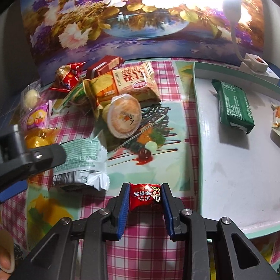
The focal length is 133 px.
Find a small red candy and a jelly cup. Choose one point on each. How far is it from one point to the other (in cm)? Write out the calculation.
Small red candy: at (144, 193), depth ~ 10.7 cm
Jelly cup: at (123, 116), depth ~ 14.1 cm
Difference in the image plane ~ 7.8 cm
Depth difference = 14.1 - 10.7 = 3.4 cm
Distance = sqrt(difference in the image plane**2 + depth difference**2) = sqrt(7.8**2 + 3.4**2) = 8.5 cm
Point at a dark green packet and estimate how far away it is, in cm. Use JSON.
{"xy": [235, 107], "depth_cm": 12.3}
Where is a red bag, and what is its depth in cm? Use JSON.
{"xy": [68, 75], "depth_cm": 20.9}
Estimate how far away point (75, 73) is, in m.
0.217
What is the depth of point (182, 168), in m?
0.136
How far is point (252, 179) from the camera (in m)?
0.113
